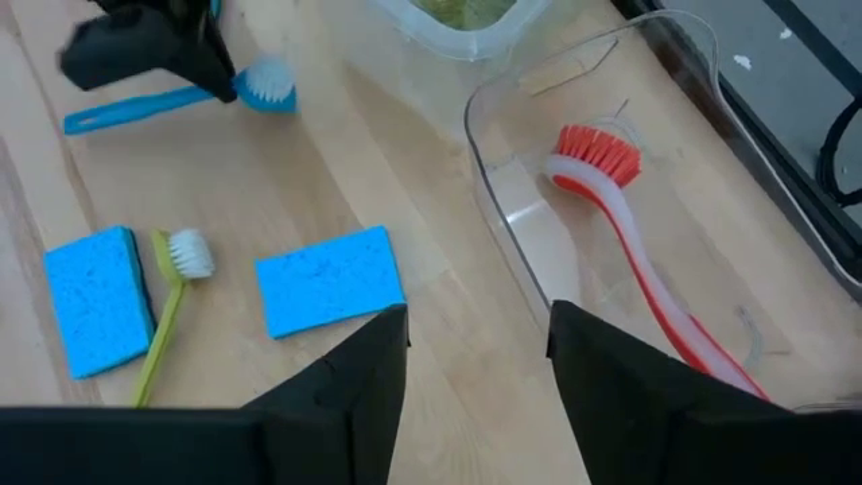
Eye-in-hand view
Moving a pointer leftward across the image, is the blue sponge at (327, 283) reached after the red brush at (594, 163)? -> Yes.
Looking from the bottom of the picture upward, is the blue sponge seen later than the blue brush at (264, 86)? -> No.
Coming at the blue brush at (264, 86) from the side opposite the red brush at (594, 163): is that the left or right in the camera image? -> Left.
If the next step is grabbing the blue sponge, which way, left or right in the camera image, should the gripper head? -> Left.
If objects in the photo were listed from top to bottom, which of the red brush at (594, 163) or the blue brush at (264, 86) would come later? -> The red brush.
